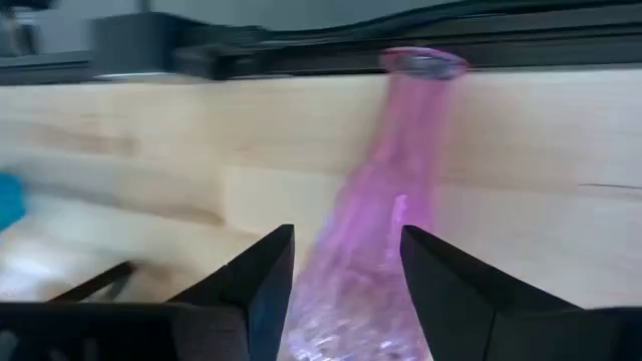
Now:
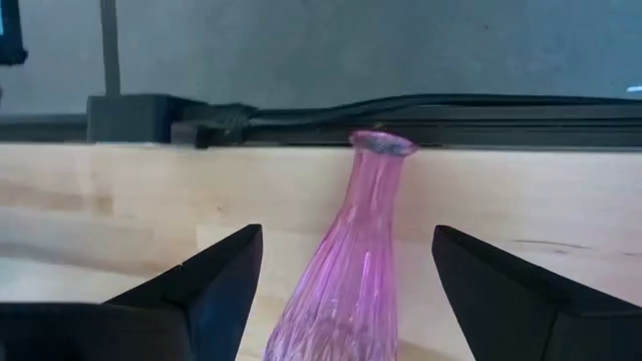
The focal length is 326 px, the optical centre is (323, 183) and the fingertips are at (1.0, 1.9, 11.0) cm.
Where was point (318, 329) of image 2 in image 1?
[343, 276]
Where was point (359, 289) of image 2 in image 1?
[389, 235]
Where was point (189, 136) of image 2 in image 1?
[196, 64]
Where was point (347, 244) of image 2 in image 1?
[379, 186]
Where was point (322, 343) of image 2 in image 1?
[348, 289]
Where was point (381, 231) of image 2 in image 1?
[419, 172]
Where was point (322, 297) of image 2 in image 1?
[347, 244]
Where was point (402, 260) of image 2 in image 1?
[444, 203]
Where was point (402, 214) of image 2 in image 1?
[446, 152]
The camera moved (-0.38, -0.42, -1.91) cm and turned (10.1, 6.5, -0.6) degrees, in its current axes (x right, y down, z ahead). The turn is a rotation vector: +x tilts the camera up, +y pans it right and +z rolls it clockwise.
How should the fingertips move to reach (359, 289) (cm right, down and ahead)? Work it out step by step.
Match in image 1: (389, 235)
Lens distortion: small
Corrected for the turn = (389, 235) rotated by (-10.1, -6.5, 0.6) degrees = (352, 295)
Shift in x = 352 - 359 = -7 px, too small to triangulate
Depth by eye ~ 15.2 cm
Right of the camera = (x - centre x) * depth / focal length = (359 - 323) * 15.2 / 326 = 1.7 cm
Down from the camera = (y - centre y) * depth / focal length = (289 - 183) * 15.2 / 326 = 4.9 cm
From the fingertips = (right, down, depth) - fingertips = (1.7, 4.9, 15.2) - (1.0, 1.9, 11.0) = (0.7, 3.0, 4.2) cm
Between the fingers? no
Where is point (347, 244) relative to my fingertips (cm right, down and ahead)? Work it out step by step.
Match in image 1: (379, 186)
Lens distortion: small
Corrected for the turn = (379, 186) rotated by (-10.1, -6.5, 0.6) degrees = (342, 244)
Shift in x = 342 - 347 = -5 px, too small to triangulate
Depth by eye ~ 15.6 cm
Right of the camera = (x - centre x) * depth / focal length = (347 - 323) * 15.6 / 326 = 1.1 cm
Down from the camera = (y - centre y) * depth / focal length = (244 - 183) * 15.6 / 326 = 2.9 cm
From the fingertips = (right, down, depth) - fingertips = (1.1, 2.9, 15.6) - (1.0, 1.9, 11.0) = (0.1, 1.0, 4.6) cm
Between the fingers? no
